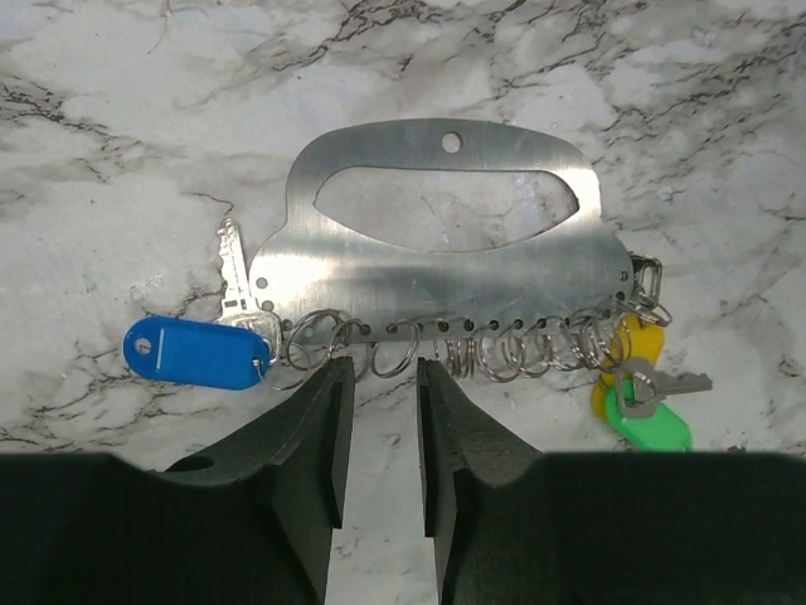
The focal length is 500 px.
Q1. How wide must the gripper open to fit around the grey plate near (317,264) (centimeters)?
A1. About 8.3 centimeters.

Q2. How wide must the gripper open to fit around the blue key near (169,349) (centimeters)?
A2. About 2.1 centimeters.

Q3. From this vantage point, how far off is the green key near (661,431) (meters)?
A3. About 0.204 meters.

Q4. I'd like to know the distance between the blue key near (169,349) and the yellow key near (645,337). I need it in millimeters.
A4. About 186 millimeters.

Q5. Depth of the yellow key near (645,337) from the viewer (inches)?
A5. About 8.1 inches.

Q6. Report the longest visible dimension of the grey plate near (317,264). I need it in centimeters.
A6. About 13.1 centimeters.

